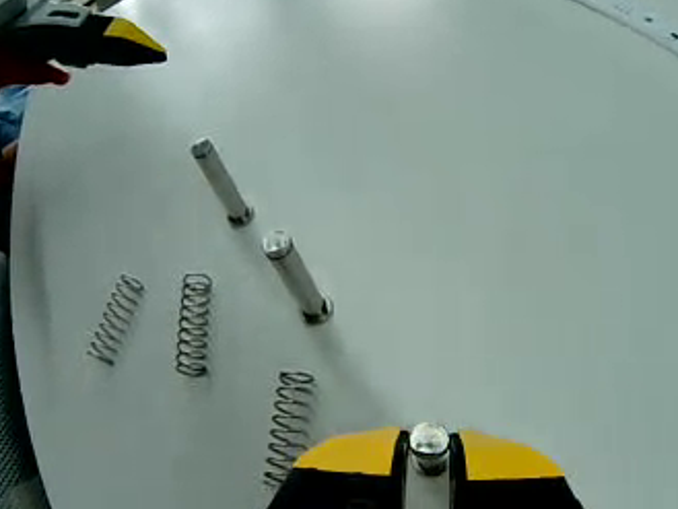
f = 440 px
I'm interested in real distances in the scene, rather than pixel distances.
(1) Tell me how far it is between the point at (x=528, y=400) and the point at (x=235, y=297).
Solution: 152 mm
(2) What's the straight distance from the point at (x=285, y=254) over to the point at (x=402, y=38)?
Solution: 257 mm
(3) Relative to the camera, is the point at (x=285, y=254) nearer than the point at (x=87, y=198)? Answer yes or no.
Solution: Yes
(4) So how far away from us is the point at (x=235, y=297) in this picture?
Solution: 227 mm
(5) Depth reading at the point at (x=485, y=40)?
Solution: 314 mm
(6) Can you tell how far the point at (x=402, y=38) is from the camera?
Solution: 333 mm
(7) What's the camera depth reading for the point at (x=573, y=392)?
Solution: 163 mm
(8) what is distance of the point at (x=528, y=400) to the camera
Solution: 166 mm
